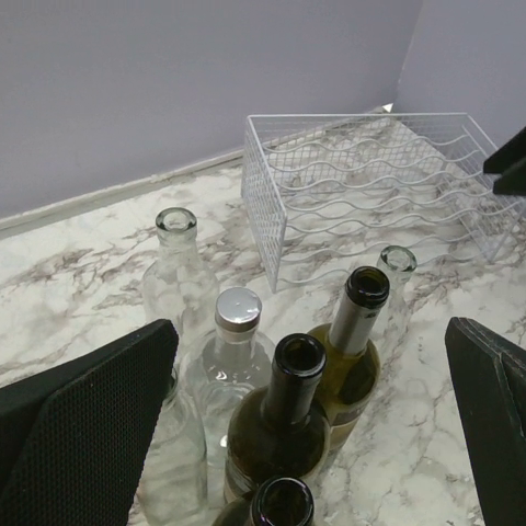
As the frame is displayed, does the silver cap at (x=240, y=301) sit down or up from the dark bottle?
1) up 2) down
1
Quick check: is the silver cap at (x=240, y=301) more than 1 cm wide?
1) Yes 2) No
1
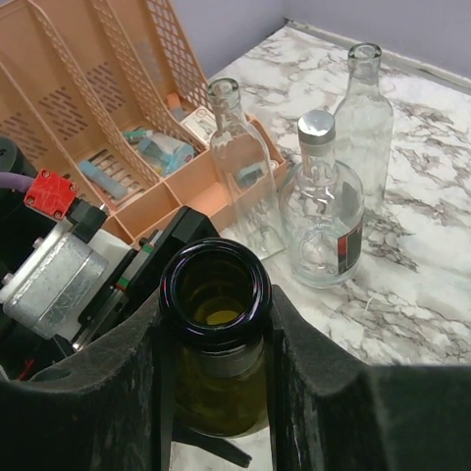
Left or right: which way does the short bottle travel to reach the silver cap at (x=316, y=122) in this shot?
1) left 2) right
2
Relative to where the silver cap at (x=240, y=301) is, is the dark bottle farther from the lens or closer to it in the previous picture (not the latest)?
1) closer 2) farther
1
